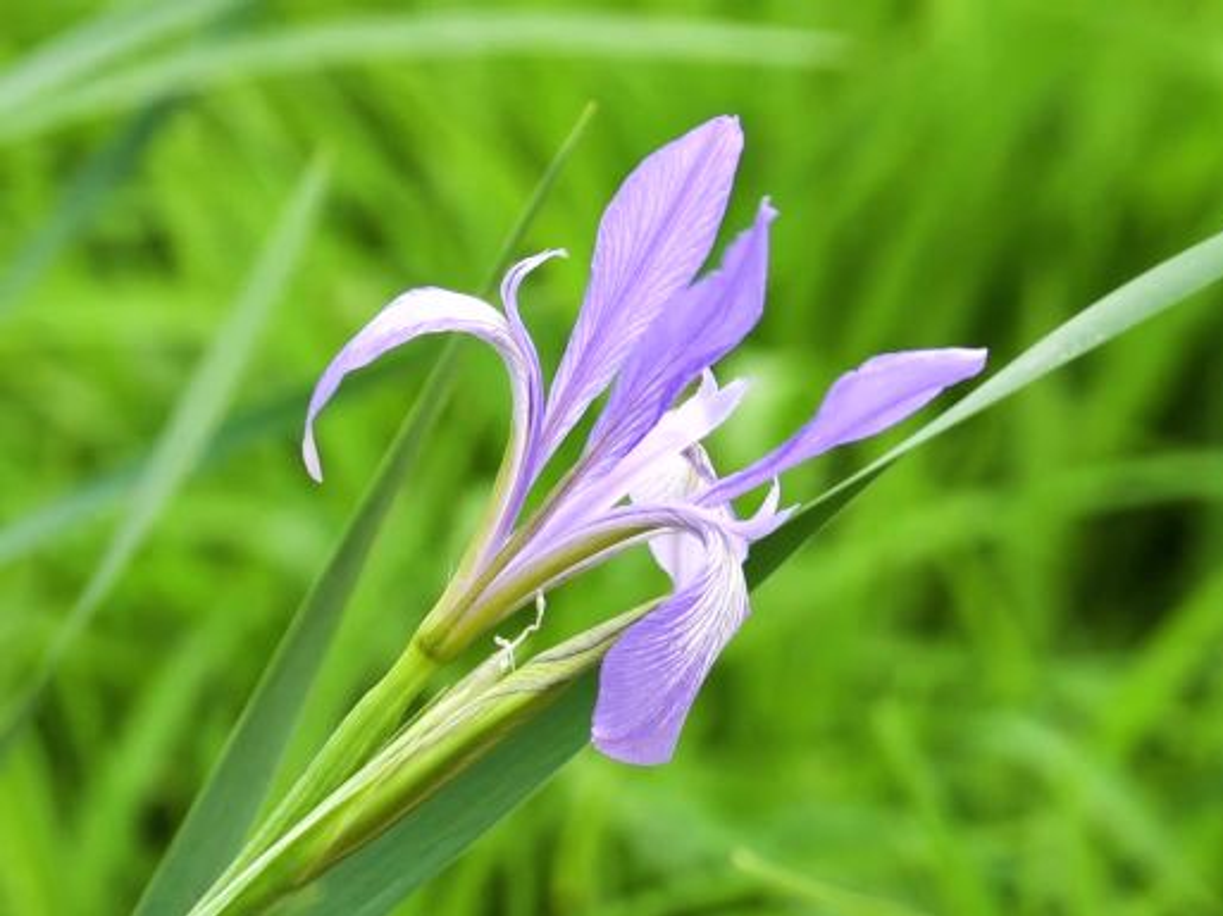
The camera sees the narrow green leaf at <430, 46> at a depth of 0.500 metres.
